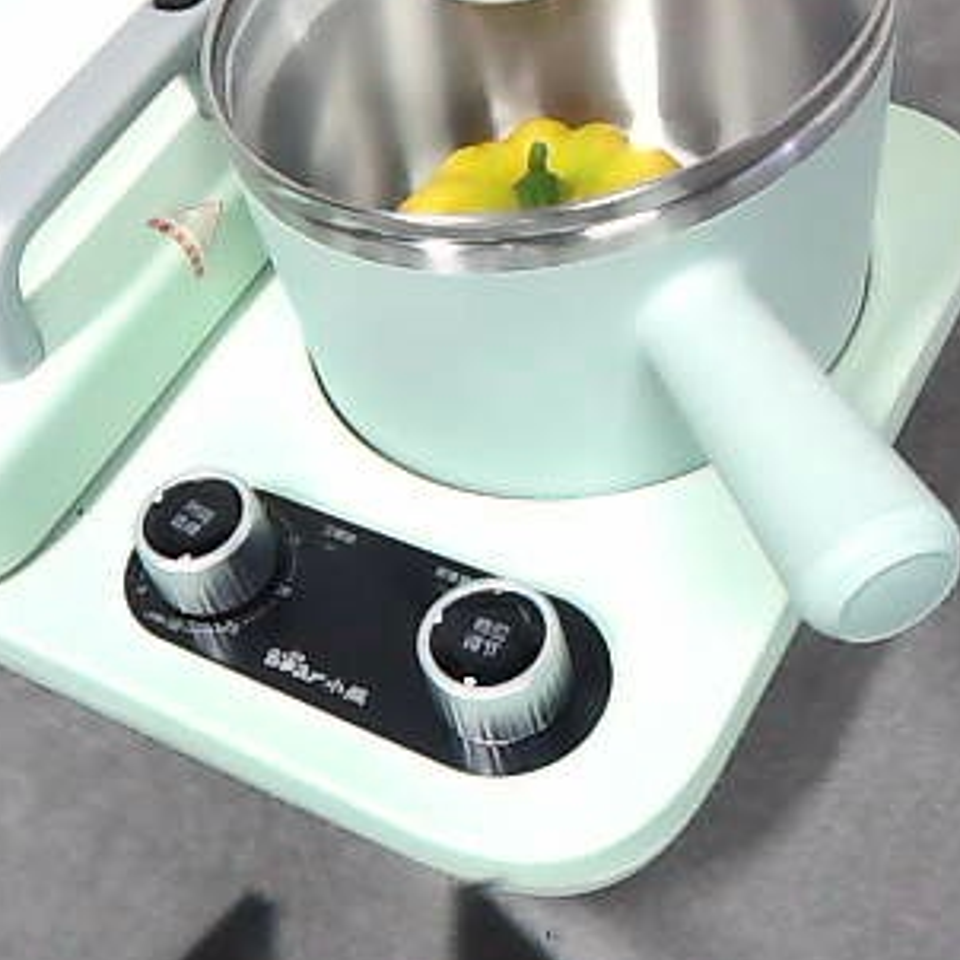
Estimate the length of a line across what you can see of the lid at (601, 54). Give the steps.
True size ≈ 15.2 cm
Endpoints: (205, 54), (888, 54)
Apparent size = 888 - 205 = 683 px
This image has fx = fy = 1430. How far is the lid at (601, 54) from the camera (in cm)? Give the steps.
Depth = focal length × true size / apparent size = 1430 × 15.2 / 683 = 31.8 cm
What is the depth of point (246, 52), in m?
0.34
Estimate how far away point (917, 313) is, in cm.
36.7
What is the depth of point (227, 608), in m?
0.36
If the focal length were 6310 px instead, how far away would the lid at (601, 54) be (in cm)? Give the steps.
Depth = focal length × true size / apparent size = 6310 × 15.2 / 683 = 140.4 cm
